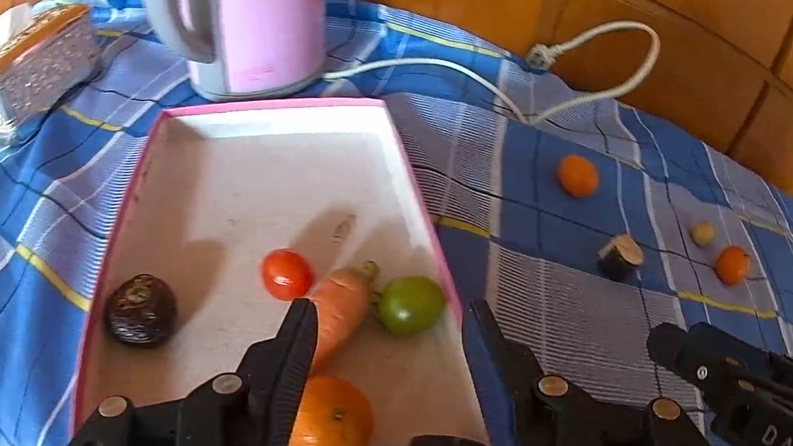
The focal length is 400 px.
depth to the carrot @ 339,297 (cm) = 18.6
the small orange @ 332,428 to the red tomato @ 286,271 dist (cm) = 8.7
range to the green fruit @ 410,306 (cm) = 19.0
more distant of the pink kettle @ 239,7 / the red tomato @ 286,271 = pink kettle
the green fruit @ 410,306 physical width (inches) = 1.3
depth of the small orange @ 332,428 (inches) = 5.5
